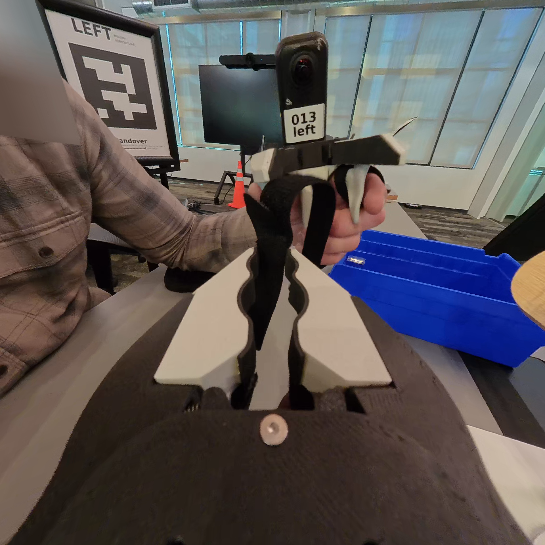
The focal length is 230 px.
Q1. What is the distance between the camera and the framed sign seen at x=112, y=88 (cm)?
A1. 55.9

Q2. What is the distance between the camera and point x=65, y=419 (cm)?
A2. 23.1

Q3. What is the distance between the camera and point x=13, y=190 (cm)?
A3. 23.4

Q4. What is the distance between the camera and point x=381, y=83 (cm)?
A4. 386.6

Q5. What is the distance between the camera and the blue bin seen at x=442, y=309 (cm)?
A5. 31.8

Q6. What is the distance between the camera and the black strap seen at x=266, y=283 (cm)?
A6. 13.9

